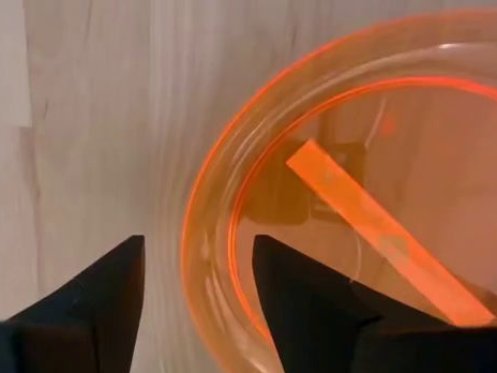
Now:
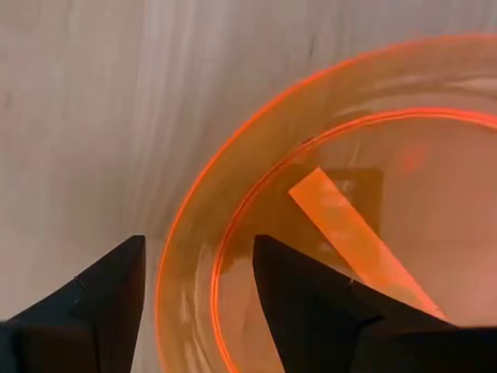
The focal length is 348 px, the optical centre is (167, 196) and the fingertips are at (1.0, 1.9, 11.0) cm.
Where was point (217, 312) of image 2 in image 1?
[236, 270]
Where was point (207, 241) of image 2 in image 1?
[221, 208]
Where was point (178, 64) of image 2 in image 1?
[182, 65]
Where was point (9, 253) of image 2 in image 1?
[58, 235]
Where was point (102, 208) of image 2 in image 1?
[131, 188]
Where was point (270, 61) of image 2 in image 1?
[260, 54]
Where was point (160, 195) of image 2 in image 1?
[178, 173]
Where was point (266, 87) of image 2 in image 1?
[258, 76]
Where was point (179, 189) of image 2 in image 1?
[193, 167]
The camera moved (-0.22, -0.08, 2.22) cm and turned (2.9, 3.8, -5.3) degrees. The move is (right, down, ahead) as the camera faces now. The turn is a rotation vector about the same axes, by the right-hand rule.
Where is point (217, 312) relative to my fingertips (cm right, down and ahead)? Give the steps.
In image 1: (236, 270)
Lens distortion: small
With the camera's turn undone = (236, 270) rotated by (-2.9, -3.8, 5.3) degrees = (205, 293)
Parallax in y = 293 - 312 = -19 px
Pixels from centre = 293 - 196 = 97 px
Depth = (focal length * move down - pixels from centre * move ahead) / parallax = (348 * (-0.08) - 97 * 2.22) / (-19) = (-27.84 - 215.34) / (-19) = -243.18 / (-19) = 12.8 cm
Right of the camera = (x - centre x) * depth / focal length = (217 - 167) * 12.8 / 348 = 1.8 cm
Down from the camera = (y - centre y) * depth / focal length = (312 - 196) * 12.8 / 348 = 4.3 cm
From the fingertips = (right, down, depth) - fingertips = (1.8, 4.3, 12.8) - (1.0, 1.9, 11.0) = (0.8, 2.4, 1.8) cm
If I closed now, would that point be between the fingertips? no
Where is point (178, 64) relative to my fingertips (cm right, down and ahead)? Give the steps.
In image 1: (182, 65)
Lens distortion: small
With the camera's turn undone = (182, 65) rotated by (-2.9, -3.8, 5.3) degrees = (170, 86)
Parallax in y = 86 - 64 = 22 px
Pixels from centre = 86 - 196 = -110 px
Depth = (focal length * move down - pixels from centre * move ahead) / parallax = (348 * (-0.08) - (-110) * 2.22) / 22 = (-27.84 - (-244.2)) / 22 = 216.36 / 22 = 9.8 cm
Right of the camera = (x - centre x) * depth / focal length = (178 - 167) * 9.8 / 348 = 0.3 cm
Down from the camera = (y - centre y) * depth / focal length = (64 - 196) * 9.8 / 348 = -3.7 cm
From the fingertips = (right, down, depth) - fingertips = (0.3, -3.7, 9.8) - (1.0, 1.9, 11.0) = (-0.7, -5.6, -1.2) cm
If I closed now, would that point be between the fingertips? no
